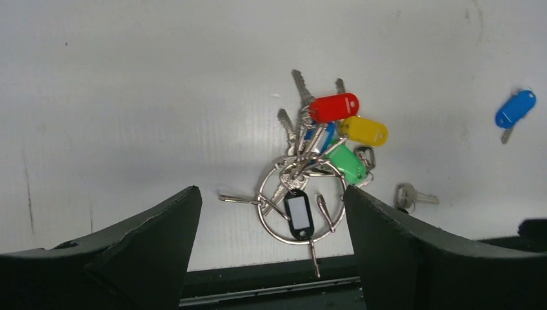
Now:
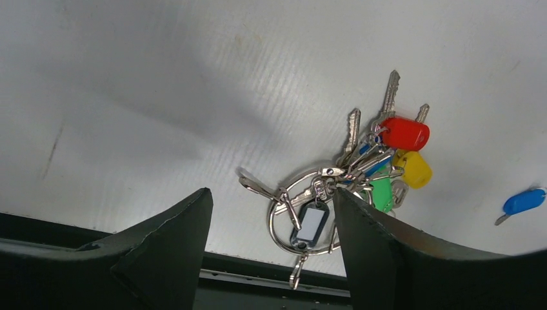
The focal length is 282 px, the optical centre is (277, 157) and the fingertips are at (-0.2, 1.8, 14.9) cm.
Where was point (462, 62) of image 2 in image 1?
[345, 36]
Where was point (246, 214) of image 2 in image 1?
[241, 224]
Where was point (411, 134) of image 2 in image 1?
[340, 105]
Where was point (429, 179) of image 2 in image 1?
[387, 132]
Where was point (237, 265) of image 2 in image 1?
[269, 278]
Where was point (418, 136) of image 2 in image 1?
[347, 103]
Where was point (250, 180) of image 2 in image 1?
[229, 196]
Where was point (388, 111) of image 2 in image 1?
[307, 98]
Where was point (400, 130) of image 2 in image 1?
[326, 106]
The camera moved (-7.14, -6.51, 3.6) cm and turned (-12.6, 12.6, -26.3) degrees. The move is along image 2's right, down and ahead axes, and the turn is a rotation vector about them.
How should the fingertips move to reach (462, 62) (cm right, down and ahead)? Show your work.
Same point in image 1: (345, 36)
Lens distortion: small
Without the rotation = (345, 36) rotated by (12.6, -12.6, 26.3) degrees = (351, -2)
Shift in x = 351 − 462 = -111 px
Pixels from centre = 351 − 277 = 74 px
Depth = (focal length × move right − pixels from centre × move ahead) ÷ shift = (282 × (-7.14) − 74 × 3.6) ÷ (-111) = (-2013.48 − 266.4) ÷ (-111) = -2279.88 ÷ (-111) = 20.5 cm
Right of the camera ≈ 13.7 cm
Down from the camera ≈ -7.0 cm
Offset = (right, down, depth) − fingertips = (13.7, -7.0, 20.5) − (-0.2, 1.8, 14.9) = (13.9, -8.8, 5.6) cm
Between the fingers? no
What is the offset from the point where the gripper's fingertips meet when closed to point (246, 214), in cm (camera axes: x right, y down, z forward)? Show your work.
Same point in image 1: (241, 224)
Lens distortion: small
Without the rotation = (241, 224) rotated by (12.6, -12.6, 26.3) degrees = (165, 127)
Shift in y = 127 − 214 = -87 px
Pixels from centre = 127 − 157 = -30 px
Depth = (focal length × move down − pixels from centre × move ahead) ÷ shift = (282 × (-6.51) − (-30) × 3.6) ÷ (-87) = (-1835.82 − (-108)) ÷ (-87) = -1727.82 ÷ (-87) = 19.9 cm
Right of the camera = (x − centre x) × depth ÷ focal length = (246 − 277) × 19.9 ÷ 282 = -2.2 cm
Down from the camera = (y − centre y) × depth ÷ focal length = (214 − 157) × 19.9 ÷ 282 = 4.0 cm
Offset = (right, down, depth) − fingertips = (-2.2, 4.0, 19.9) − (-0.2, 1.8, 14.9) = (-2.0, 2.2, 5.0) cm
Between the fingers? no
